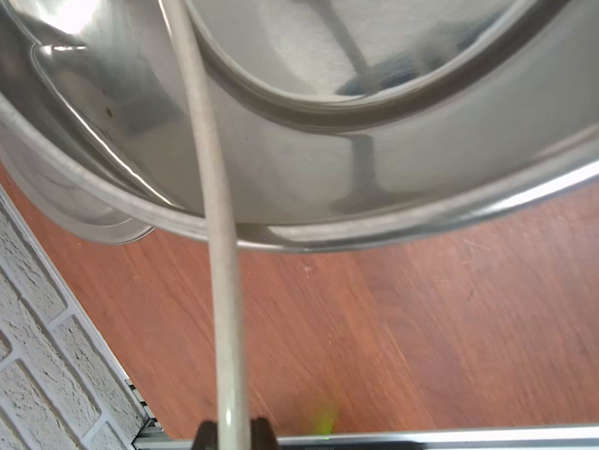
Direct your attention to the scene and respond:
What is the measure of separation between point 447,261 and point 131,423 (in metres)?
0.501

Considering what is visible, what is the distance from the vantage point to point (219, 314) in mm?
76

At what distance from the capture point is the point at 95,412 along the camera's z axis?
46.3cm

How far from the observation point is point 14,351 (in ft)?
1.288

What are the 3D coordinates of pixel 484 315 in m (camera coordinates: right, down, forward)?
(0.128, 0.060, 0.281)

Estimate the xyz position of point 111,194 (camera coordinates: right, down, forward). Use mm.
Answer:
(-62, -9, 108)

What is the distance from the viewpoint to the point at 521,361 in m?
0.287

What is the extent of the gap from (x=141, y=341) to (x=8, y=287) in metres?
0.199

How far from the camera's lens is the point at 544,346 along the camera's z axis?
278 mm

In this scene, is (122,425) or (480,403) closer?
(480,403)

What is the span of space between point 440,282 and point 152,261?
266 mm

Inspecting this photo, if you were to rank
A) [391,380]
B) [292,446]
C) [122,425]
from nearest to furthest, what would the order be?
[391,380], [292,446], [122,425]

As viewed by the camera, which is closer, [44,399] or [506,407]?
[506,407]

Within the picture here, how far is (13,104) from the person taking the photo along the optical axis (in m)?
0.108

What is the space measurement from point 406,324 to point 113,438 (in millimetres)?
447

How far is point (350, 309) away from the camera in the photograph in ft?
1.022

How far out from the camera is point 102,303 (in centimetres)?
39.8

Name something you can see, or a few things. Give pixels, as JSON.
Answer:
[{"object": "spoon", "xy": [219, 230]}]
